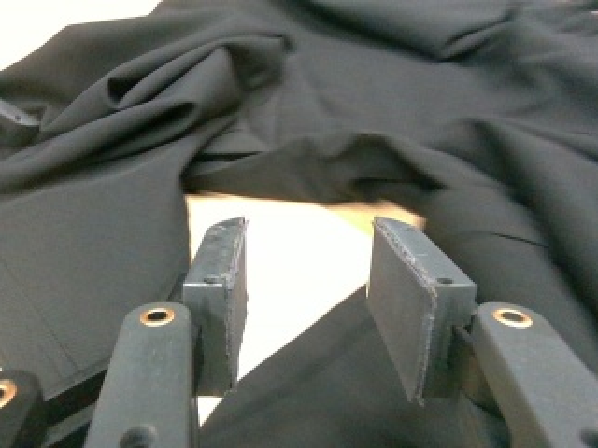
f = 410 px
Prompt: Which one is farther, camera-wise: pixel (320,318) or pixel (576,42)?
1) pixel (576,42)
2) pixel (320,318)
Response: 1)

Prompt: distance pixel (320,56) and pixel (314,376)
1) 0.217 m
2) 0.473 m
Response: 1)

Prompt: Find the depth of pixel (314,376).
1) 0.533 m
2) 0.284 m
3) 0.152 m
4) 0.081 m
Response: 3)

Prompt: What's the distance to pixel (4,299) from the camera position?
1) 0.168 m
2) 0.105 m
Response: 1)

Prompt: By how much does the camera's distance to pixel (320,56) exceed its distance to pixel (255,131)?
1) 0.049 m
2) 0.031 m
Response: 1)

